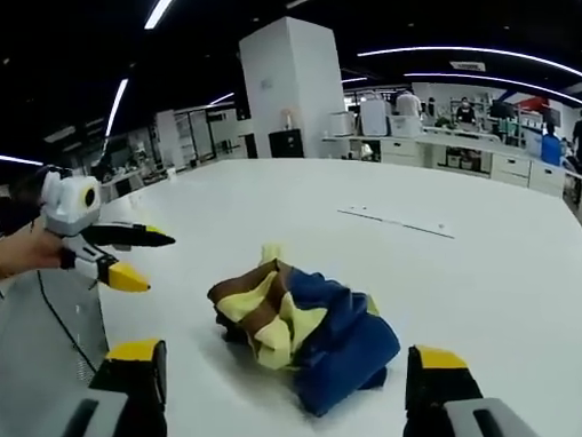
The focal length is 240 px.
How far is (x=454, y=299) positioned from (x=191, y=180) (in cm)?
142.6

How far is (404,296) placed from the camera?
0.295 m

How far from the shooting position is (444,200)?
57.7cm

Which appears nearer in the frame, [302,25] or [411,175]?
[411,175]

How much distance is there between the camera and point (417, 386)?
0.208 ft

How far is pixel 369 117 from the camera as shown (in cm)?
228.3

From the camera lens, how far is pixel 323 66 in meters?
2.803

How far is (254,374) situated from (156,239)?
0.208m

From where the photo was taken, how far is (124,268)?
0.216 m

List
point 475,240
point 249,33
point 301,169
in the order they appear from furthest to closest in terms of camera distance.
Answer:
1. point 249,33
2. point 301,169
3. point 475,240

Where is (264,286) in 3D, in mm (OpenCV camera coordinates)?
(-27, 69, 238)

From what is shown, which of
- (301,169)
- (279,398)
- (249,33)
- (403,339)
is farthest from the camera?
(249,33)

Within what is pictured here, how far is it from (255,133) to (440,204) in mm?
3211

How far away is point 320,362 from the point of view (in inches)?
7.24

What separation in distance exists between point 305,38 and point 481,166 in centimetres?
368.1

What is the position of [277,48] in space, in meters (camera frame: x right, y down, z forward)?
(-0.152, -2.201, 2.558)

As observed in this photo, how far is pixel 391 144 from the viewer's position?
218.0 centimetres

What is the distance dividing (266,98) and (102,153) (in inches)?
185.73

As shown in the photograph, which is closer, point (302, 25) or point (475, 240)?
point (475, 240)

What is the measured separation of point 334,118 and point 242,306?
274.2cm

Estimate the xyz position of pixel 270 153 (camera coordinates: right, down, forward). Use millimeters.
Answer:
(-282, -906, 3293)

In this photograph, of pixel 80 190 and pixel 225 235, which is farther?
pixel 225 235

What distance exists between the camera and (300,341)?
20.0cm
